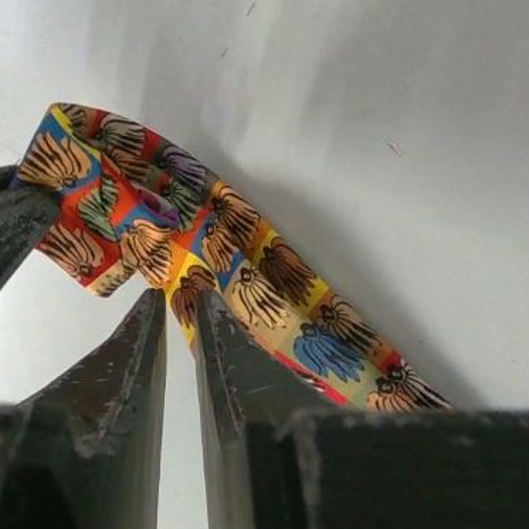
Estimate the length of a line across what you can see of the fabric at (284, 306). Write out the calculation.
Physical size ≈ 12.5 cm
Endpoints: (26, 154), (447, 403)
Size in the image = √((447 − 26)² + (403 − 154)²) = 489 px
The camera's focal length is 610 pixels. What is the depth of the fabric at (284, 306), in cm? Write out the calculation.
Depth = focal length × physical size / size in the image = 610 × 12.5 / 489 = 15.6 cm
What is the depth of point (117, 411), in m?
0.077
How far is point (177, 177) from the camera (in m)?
0.180
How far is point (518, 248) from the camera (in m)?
0.135
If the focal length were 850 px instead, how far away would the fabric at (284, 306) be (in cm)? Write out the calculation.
Depth = focal length × physical size / size in the image = 850 × 12.5 / 489 = 21.7 cm
